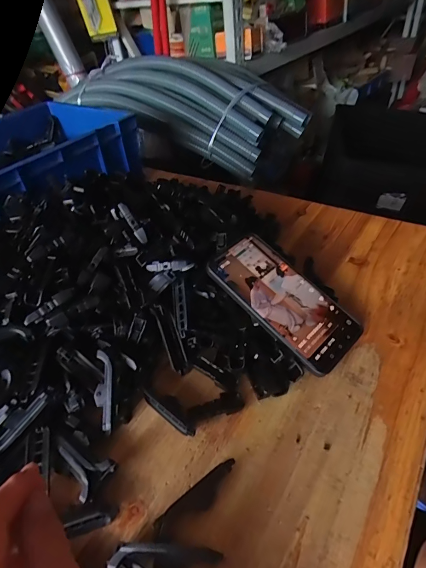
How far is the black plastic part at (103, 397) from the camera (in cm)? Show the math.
Opposite edges: (104, 352), (102, 430)
True span across the view ≈ 7.1 cm
Apparent span = √((104 - 102)² + (430 - 352)²) = 78 px
Focal length ≈ 350 px
Depth = focal length × true span / apparent span = 350 × 7.1 / 78 = 31.9 cm
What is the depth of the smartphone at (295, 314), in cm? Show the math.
Opposite edges: (228, 248), (344, 356)
True span across the view ≈ 16.7 cm
Apparent span = √((344 - 228)² + (356 - 248)²) = 158 px
Depth = focal length × true span / apparent span = 350 × 16.7 / 158 = 37.0 cm
